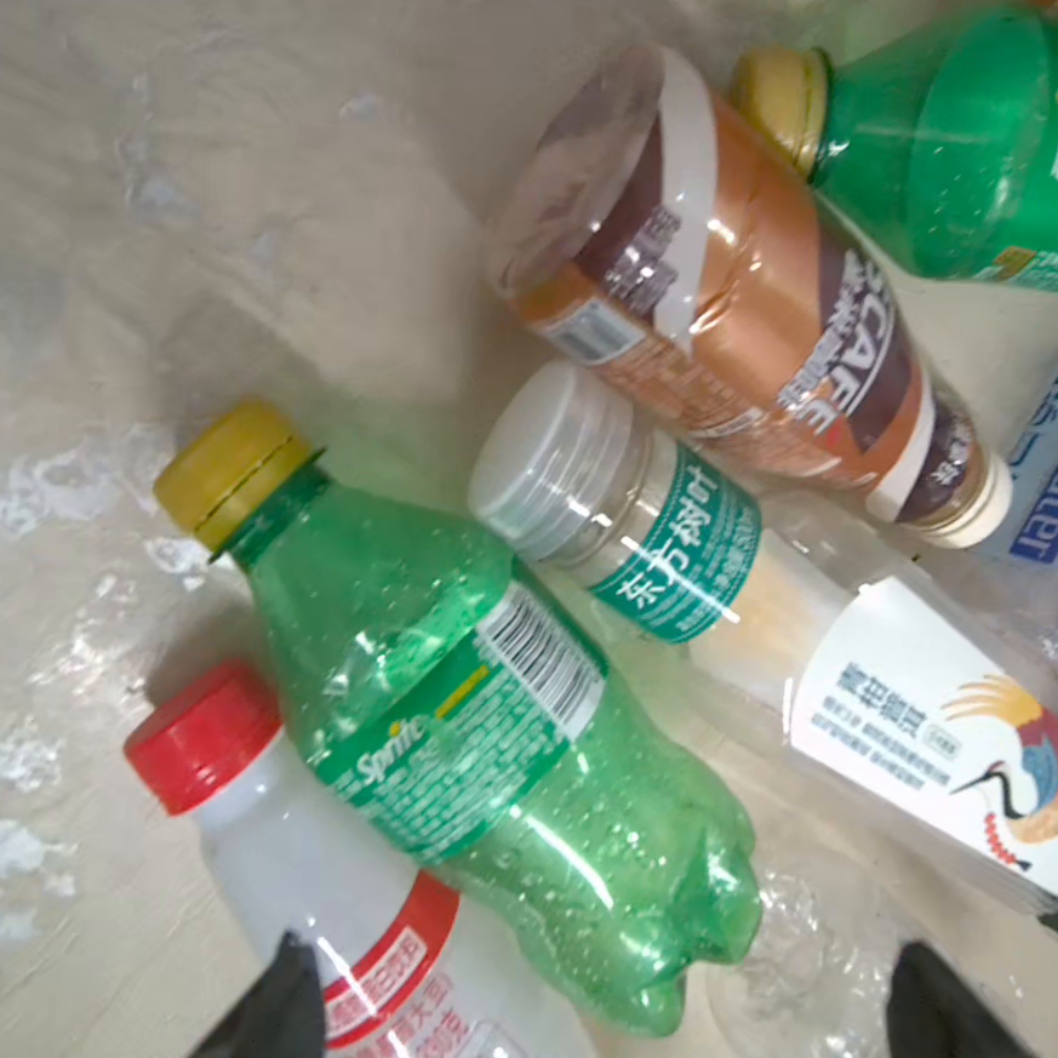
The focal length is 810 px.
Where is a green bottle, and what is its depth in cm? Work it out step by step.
Location: (459, 708)
Edge pixels: (205, 433), (688, 964)
Span in the image = √((688 - 205)² + (964 - 433)²) = 718 px
Actual span ≈ 14.6 cm
Distance = focal length × actual span / span in the image = 810 × 14.6 / 718 = 16.5 cm
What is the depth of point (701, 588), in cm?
18.2
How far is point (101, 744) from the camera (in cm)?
19.0
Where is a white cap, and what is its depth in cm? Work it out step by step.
Location: (548, 465)
Edge pixels: (500, 536), (608, 388)
Span in the image = √((608 - 500)² + (536 - 388)²) = 183 px
Actual span ≈ 3.7 cm
Distance = focal length × actual span / span in the image = 810 × 3.7 / 183 = 16.4 cm
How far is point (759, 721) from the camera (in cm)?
19.7
